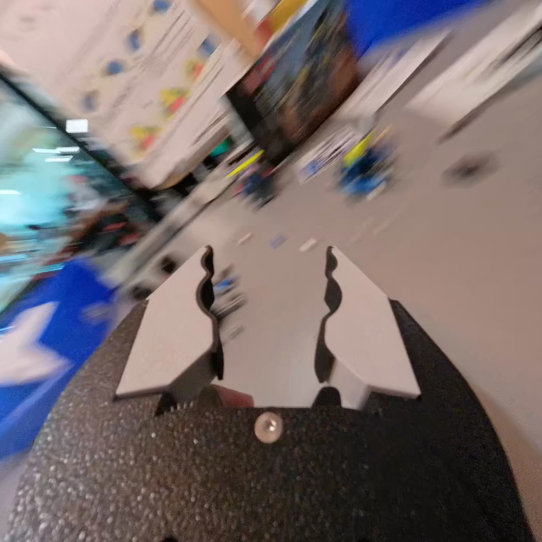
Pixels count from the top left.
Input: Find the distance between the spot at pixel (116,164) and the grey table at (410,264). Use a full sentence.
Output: The vector from the spot at pixel (116,164) to the grey table at (410,264) has a length of 1.709 metres.
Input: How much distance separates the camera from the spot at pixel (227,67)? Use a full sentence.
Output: From the viewpoint of this photo, the spot at pixel (227,67) is 0.422 metres away.
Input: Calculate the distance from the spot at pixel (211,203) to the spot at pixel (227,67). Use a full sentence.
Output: The 3D distance between the spot at pixel (211,203) and the spot at pixel (227,67) comes to 0.251 metres.
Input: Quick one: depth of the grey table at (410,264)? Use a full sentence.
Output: Along the camera's viewing axis, the grey table at (410,264) is 0.185 metres out.
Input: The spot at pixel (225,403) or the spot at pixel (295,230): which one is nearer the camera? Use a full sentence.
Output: Looking at the spot at pixel (225,403) and the spot at pixel (295,230), the camera sits closer to the spot at pixel (225,403).
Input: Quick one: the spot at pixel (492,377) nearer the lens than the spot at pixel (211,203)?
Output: yep
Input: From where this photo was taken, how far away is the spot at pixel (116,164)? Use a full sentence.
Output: Looking through the camera, the spot at pixel (116,164) is about 1.375 metres away.
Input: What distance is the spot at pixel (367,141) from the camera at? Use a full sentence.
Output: The distance between the lens and the spot at pixel (367,141) is 0.240 metres.
